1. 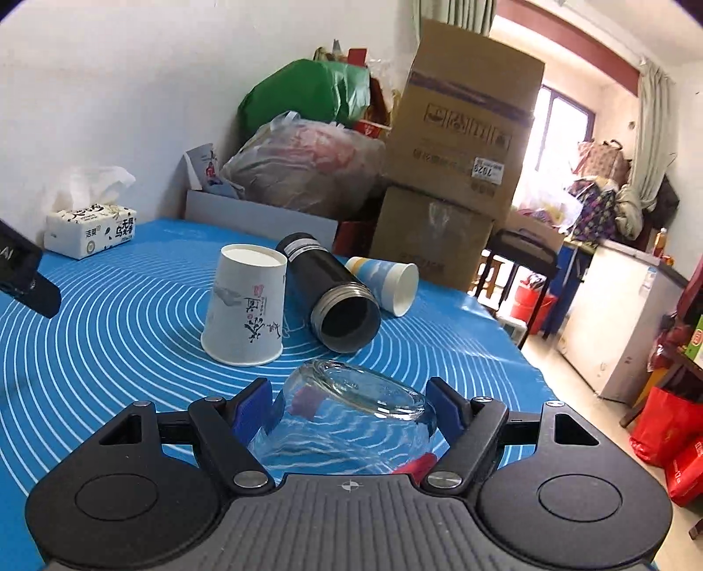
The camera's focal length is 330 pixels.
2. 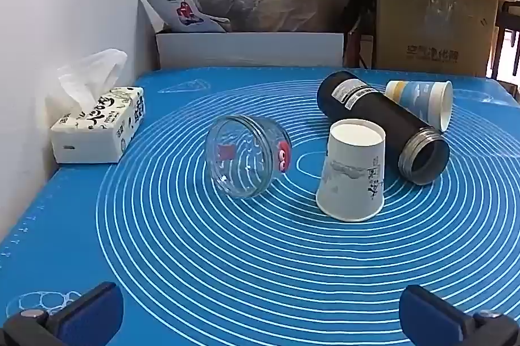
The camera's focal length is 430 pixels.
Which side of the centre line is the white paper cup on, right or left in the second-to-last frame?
left
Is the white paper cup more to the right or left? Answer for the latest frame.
right
